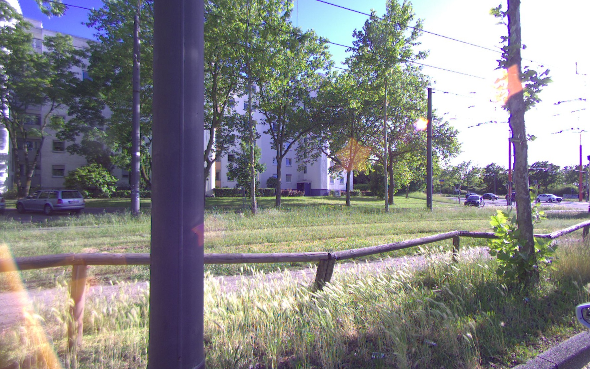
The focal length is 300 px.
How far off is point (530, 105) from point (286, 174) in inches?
1939

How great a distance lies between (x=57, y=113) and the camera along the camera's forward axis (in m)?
34.8

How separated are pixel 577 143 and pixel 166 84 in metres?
76.7

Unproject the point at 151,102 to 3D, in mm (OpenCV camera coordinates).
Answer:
(-869, -480, 1800)

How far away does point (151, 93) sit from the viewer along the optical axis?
1.79m

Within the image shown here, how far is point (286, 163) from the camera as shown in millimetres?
53149

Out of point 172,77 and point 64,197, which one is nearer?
point 172,77

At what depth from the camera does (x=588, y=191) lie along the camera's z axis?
76.9ft

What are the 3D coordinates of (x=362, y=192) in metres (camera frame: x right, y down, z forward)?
(12.49, 0.95, 57.86)

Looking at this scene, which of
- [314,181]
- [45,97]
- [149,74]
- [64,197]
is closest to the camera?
[149,74]

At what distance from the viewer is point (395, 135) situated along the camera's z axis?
32.8m

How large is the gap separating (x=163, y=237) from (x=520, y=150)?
7.54 meters

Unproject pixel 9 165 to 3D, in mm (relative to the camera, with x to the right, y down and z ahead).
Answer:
(-29752, -2134, 31270)

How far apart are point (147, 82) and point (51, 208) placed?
20.5 metres

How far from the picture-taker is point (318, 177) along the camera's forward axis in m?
51.6

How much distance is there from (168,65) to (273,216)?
10849 mm

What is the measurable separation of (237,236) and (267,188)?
3674cm

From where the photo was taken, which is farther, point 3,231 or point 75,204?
point 75,204

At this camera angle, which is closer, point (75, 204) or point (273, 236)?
point (273, 236)

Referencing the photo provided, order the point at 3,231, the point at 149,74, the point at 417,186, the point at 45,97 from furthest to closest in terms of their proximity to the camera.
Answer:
1. the point at 417,186
2. the point at 45,97
3. the point at 3,231
4. the point at 149,74

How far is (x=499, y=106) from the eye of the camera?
4.55 m

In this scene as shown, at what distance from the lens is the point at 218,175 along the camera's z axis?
1835 inches

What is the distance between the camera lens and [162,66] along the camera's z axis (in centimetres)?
180
